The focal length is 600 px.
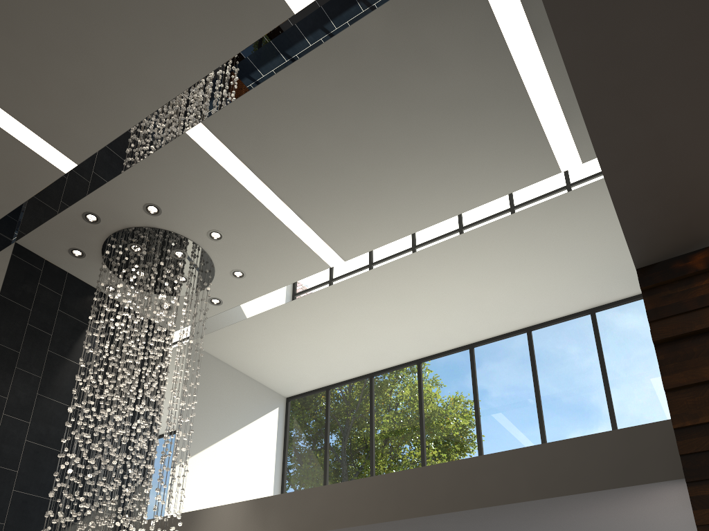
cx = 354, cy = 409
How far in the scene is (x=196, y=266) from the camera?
7.03m

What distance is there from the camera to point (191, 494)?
8.25 metres

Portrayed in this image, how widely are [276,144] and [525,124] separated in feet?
7.49

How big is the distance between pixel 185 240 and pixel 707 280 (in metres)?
5.84

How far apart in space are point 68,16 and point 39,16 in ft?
0.71

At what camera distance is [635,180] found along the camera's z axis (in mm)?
1863

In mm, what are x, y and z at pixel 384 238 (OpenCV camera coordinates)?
(341, -1935, 6763)

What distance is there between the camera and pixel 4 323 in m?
6.53

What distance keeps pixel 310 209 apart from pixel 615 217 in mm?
3291

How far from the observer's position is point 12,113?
17.4ft

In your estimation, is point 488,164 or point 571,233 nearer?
point 488,164

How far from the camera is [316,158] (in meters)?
5.74

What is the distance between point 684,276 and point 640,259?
0.16 meters

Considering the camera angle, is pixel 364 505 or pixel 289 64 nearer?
pixel 289 64

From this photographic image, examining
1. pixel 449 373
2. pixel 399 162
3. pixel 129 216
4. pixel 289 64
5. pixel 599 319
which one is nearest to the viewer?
pixel 289 64

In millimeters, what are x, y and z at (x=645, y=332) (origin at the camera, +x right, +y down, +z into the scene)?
(3668, -956, 7521)

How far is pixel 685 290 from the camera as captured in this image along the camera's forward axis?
215 cm

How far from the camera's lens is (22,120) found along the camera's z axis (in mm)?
5362

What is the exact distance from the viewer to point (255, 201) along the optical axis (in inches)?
246

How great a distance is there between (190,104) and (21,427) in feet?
12.4

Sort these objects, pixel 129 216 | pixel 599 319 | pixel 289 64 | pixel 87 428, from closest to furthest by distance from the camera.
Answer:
pixel 289 64, pixel 129 216, pixel 87 428, pixel 599 319

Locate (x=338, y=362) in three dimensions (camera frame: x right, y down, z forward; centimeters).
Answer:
(-26, -73, 943)

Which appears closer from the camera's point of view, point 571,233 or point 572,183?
point 572,183
